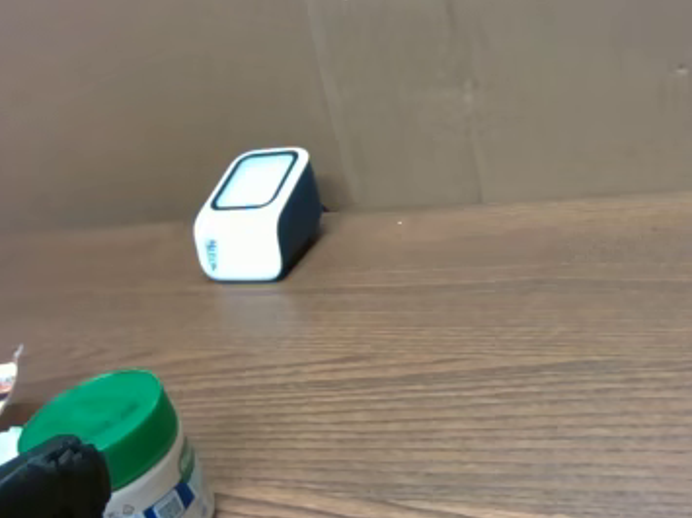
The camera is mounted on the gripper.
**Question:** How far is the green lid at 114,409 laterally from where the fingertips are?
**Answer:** For the green lid at 114,409: 5.9 inches left.

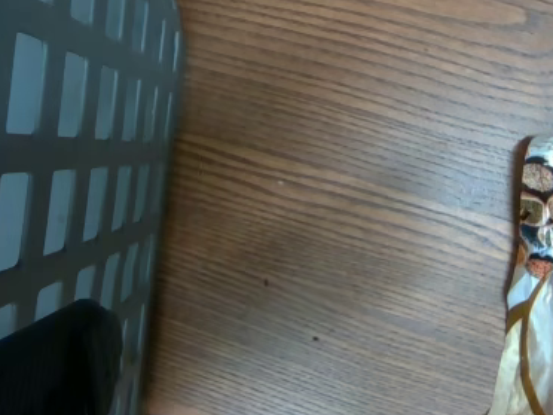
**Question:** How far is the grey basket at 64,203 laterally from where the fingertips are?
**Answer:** For the grey basket at 64,203: 3.7 inches left.

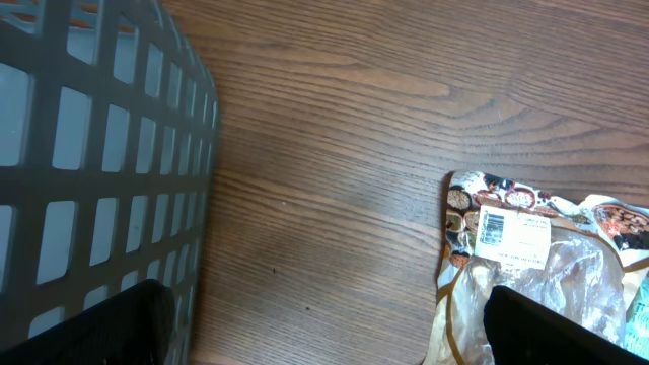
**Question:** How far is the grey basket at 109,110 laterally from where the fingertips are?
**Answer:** For the grey basket at 109,110: 3.3 inches left.

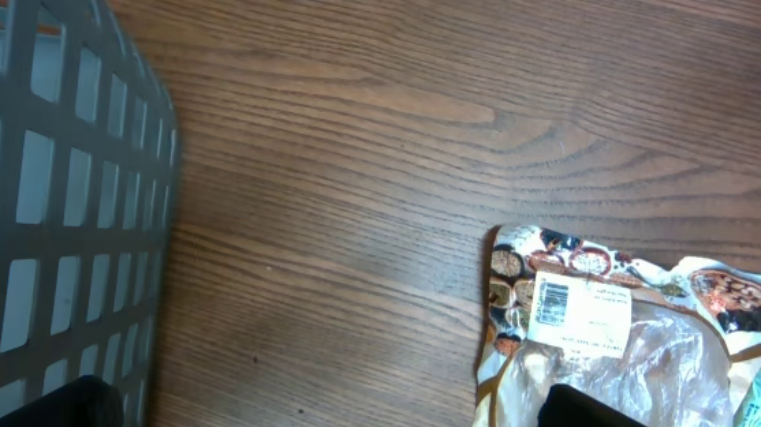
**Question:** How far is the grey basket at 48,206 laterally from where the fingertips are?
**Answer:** For the grey basket at 48,206: 3.5 inches left.

